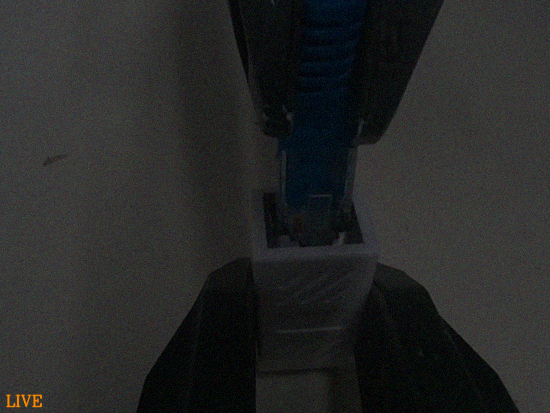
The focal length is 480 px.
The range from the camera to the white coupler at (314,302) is 8.1 centimeters.
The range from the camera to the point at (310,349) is 8.8 centimeters.
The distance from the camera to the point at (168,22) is 15.6 centimeters.
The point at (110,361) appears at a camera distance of 9.4 centimeters.
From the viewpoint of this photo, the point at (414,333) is 6.8 centimeters away.
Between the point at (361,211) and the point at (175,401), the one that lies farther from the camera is the point at (361,211).
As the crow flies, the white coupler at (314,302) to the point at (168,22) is 11.5 centimeters.
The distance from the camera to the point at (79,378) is 9.2 centimeters.
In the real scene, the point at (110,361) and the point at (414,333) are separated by 6.1 centimeters, point to point.
